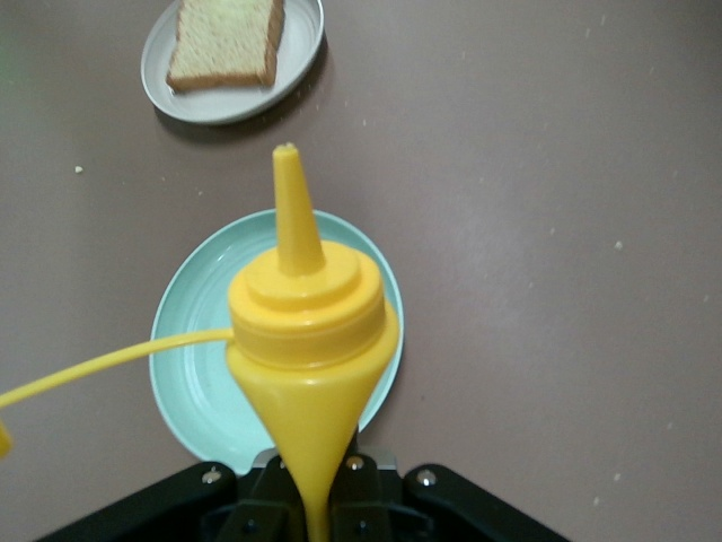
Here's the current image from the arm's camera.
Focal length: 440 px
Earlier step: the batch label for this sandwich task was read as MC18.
Which sits in front relative to the camera, the surface at (319,513) or the surface at (607,338)? -> the surface at (319,513)
What's the distance from my viewpoint to the bottle seen at (310,328)? -> 0.088 meters
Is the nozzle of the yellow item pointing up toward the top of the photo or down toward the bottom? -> Toward the top
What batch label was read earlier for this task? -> The batch label read earlier was MC18.
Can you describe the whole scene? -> A yellow squeeze bottle with a pointed nozzle is held by a black gripper above a grayish-brown table. Below it is a light teal plate, and farther away a slice of bread sits on a whitish plate. A few small crumbs are scattered on the table.
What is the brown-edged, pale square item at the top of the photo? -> A slice of bread
